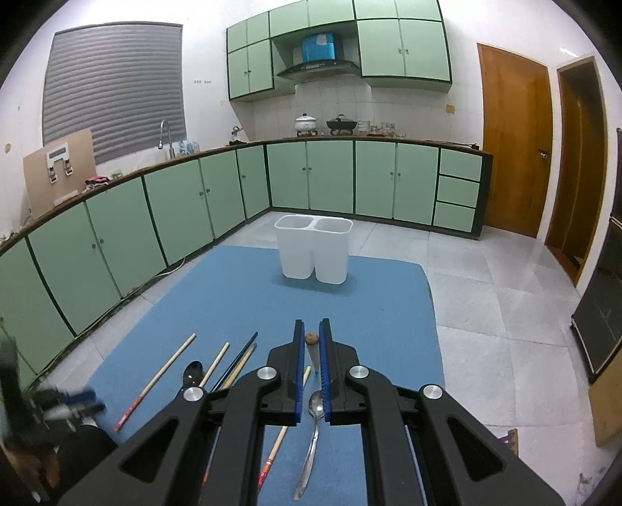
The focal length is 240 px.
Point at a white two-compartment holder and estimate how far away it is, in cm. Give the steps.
Location: (314, 253)
Edges: (277, 245), (348, 252)
Size in pixels = √((348 − 277)² + (252 − 245)²) = 71 px
Real size ≈ 14.4 cm
Depth = focal length × real size ÷ size in pixels = 240 × 14.4 ÷ 71 = 48.7 cm
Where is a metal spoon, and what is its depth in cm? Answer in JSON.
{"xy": [312, 445], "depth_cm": 22.4}
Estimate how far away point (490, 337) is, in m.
0.878
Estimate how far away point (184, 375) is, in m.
0.297
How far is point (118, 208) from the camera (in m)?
1.070
